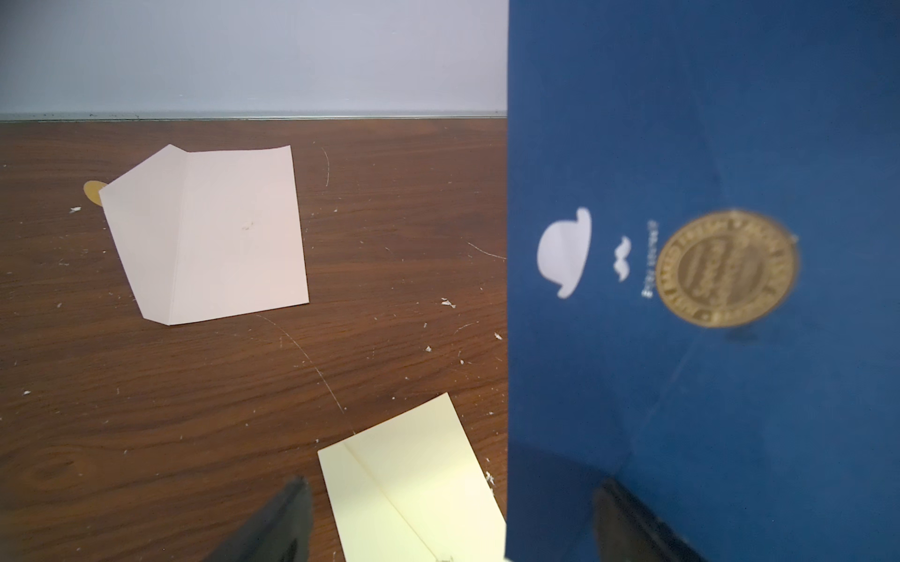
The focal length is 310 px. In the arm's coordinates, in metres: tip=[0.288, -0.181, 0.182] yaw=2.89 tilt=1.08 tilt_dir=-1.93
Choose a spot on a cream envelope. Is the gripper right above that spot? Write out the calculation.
Cream envelope: pixel (414, 506)
Where the gripper would land: (406, 515)
Error right in the picture: about 0.005 m
Error up in the picture: about 0.005 m
Picture right, in the arm's axes = (cos(yaw), sin(yaw)) = (cos(2.89), sin(2.89)) = (-0.969, 0.249)
Picture up, in the arm's axes = (-sin(yaw), cos(yaw)) = (-0.249, -0.969)
Move = error right * picture right + error up * picture up = 0.005 * (-0.969, 0.249) + 0.005 * (-0.249, -0.969) = (-0.006, -0.004) m
Goal = tip + move = (0.288, -0.181) + (-0.006, -0.004) = (0.282, -0.185) m
Length of the move = sqrt((-0.006)^2 + (-0.004)^2) = 0.007 m
Lined up (within 0.02 m)? 0.007 < 0.02, so yes
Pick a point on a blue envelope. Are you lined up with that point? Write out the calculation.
Blue envelope: pixel (686, 110)
Where the gripper would land: (406, 515)
Error right in the picture: about 0.031 m
Error up in the picture: about 0.055 m
Picture right, in the arm's axes = (cos(yaw), sin(yaw)) = (cos(2.89), sin(2.89)) = (-0.969, 0.249)
Picture up, in the arm's axes = (-sin(yaw), cos(yaw)) = (-0.249, -0.969)
Move = error right * picture right + error up * picture up = 0.031 * (-0.969, 0.249) + 0.055 * (-0.249, -0.969) = (-0.044, -0.046) m
Goal = tip + move = (0.288, -0.181) + (-0.044, -0.046) = (0.244, -0.227) m
Length of the move = sqrt((-0.044)^2 + (-0.046)^2) = 0.064 m
Lined up (within 0.02 m)? 0.064 >= 0.02, so no
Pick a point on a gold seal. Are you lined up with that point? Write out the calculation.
Gold seal: pixel (726, 264)
Where the gripper would land: (406, 515)
Error right in the picture: about 0.047 m
Error up in the picture: about 0.033 m
Picture right, in the arm's axes = (cos(yaw), sin(yaw)) = (cos(2.89), sin(2.89)) = (-0.969, 0.249)
Picture up, in the arm's axes = (-sin(yaw), cos(yaw)) = (-0.249, -0.969)
Move = error right * picture right + error up * picture up = 0.047 * (-0.969, 0.249) + 0.033 * (-0.249, -0.969) = (-0.054, -0.020) m
Goal = tip + move = (0.288, -0.181) + (-0.054, -0.020) = (0.234, -0.201) m
Length of the move = sqrt((-0.054)^2 + (-0.020)^2) = 0.058 m
Lined up (within 0.02 m)? 0.058 >= 0.02, so no
